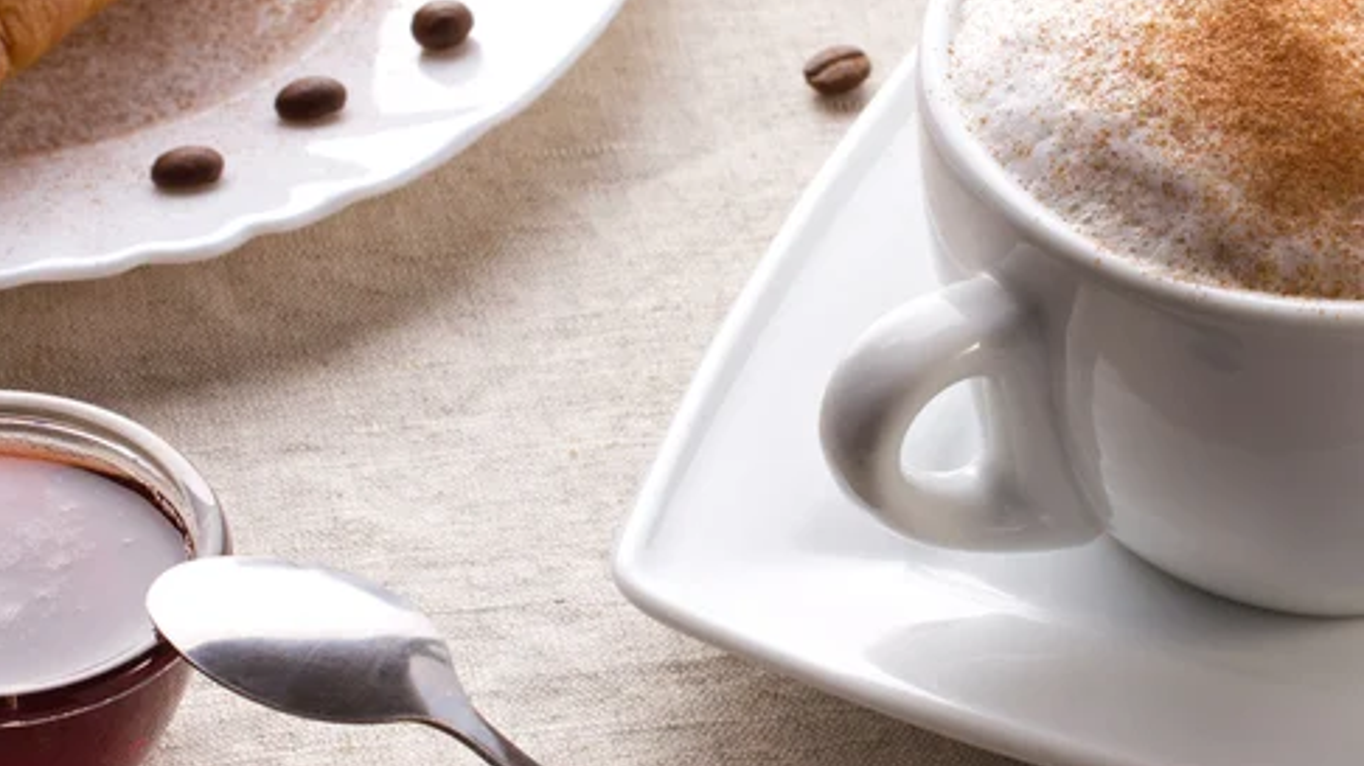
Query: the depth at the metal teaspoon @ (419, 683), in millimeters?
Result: About 545 millimeters
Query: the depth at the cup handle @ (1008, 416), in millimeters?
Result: About 555 millimeters
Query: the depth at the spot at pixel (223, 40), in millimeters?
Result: About 725 millimeters
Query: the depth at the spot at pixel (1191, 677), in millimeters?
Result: About 557 millimeters
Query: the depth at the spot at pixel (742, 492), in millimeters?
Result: About 586 millimeters
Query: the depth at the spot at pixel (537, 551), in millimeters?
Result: About 616 millimeters
